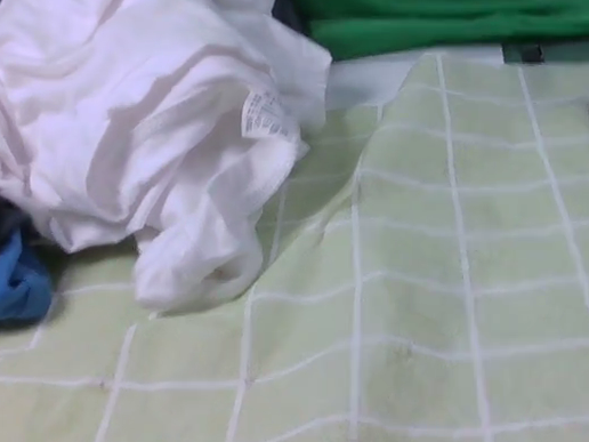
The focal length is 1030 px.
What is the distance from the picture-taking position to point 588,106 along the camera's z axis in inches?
20.87

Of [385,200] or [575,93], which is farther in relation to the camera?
[575,93]

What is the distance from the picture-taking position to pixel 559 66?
1.832ft

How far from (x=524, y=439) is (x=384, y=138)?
0.664 feet

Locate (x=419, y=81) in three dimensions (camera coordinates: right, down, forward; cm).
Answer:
(6.7, -7.5, 54.6)

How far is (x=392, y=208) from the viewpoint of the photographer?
0.466m

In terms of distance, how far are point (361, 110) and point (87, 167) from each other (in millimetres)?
183

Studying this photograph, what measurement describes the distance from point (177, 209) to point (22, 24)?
0.127m

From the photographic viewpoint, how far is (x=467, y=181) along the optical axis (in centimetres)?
48.4

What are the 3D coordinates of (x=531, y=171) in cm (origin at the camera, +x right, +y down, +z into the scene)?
(11.4, -2.4, 48.8)

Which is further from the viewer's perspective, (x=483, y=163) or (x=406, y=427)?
(x=483, y=163)

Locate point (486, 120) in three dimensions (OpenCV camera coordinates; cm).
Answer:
(9.8, -5.2, 52.0)

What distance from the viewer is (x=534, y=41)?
61.1 cm

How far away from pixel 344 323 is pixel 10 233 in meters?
0.158

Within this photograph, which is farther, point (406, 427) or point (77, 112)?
point (77, 112)

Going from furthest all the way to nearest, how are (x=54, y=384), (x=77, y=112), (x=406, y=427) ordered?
(x=77, y=112) > (x=54, y=384) > (x=406, y=427)

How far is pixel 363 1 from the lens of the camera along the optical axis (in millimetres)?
638

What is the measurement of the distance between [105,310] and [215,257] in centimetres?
5.6

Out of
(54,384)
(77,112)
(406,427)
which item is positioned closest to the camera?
(406,427)

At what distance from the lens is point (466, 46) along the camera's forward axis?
2.061 ft

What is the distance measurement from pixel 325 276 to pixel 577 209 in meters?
0.119

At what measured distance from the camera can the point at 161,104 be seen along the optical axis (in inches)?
17.98

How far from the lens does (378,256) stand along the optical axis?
1.425 ft
